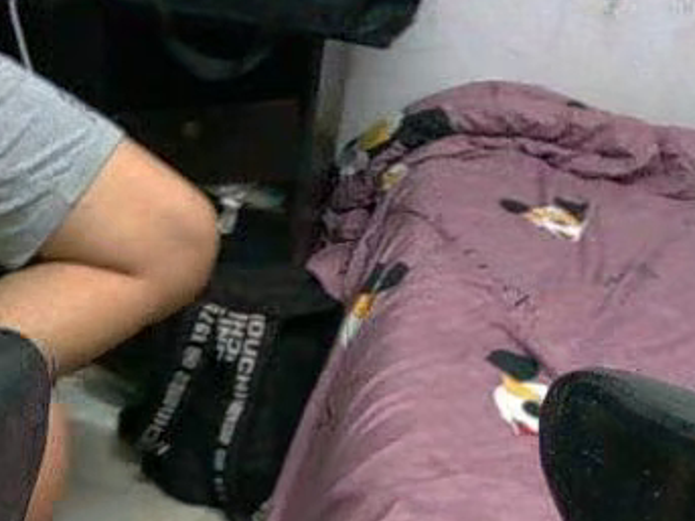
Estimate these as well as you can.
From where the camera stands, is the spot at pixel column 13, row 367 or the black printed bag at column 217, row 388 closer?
The spot at pixel column 13, row 367 is closer.
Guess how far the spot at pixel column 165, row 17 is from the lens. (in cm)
The spot at pixel column 165, row 17 sits about 100.3 cm away.
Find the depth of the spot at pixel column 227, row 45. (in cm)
103.1 cm, roughly.
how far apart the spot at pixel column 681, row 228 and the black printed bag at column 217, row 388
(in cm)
~69.5 cm
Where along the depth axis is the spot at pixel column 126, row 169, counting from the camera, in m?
Roughly 0.832 m.
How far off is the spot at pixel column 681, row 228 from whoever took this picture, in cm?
Its depth is about 123.9 cm.
